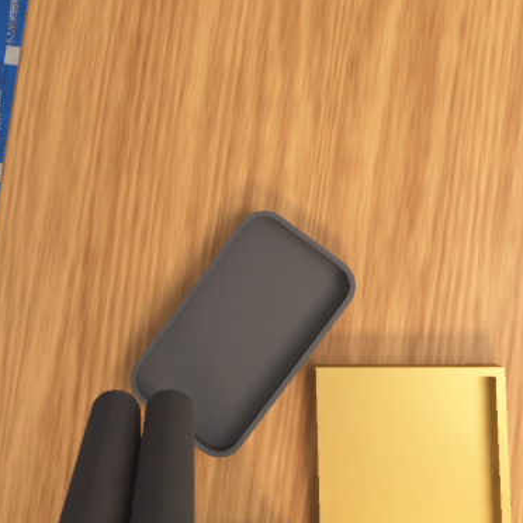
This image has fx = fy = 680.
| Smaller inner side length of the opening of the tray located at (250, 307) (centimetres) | 5.5 cm |
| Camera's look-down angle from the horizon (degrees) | 89° |
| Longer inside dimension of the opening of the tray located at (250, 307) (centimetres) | 10.0 cm |
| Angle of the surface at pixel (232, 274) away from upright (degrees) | 90° |
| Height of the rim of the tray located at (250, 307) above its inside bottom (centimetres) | 0.9 cm |
